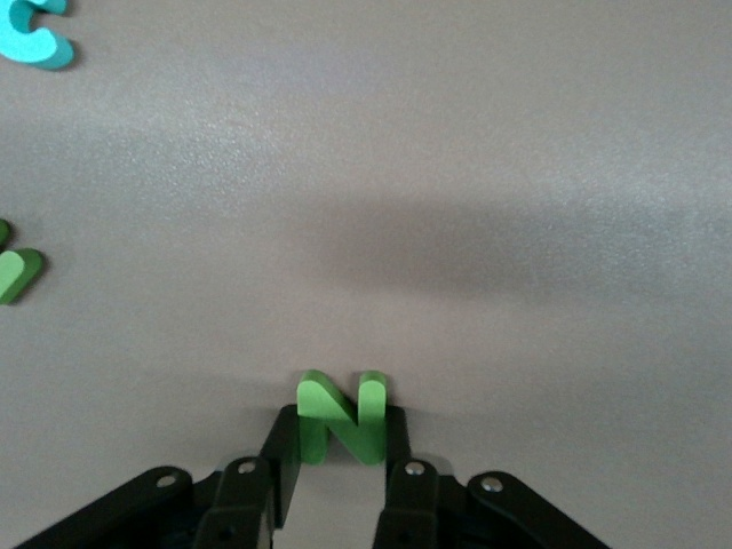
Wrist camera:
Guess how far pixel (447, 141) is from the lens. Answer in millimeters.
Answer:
140 mm
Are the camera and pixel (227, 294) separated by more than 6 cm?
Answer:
yes
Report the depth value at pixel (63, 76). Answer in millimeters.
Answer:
138 mm
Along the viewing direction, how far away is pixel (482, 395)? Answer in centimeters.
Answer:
15.4 cm
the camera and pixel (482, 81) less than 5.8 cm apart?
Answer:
no
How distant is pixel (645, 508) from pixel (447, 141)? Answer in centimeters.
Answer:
15.0 cm
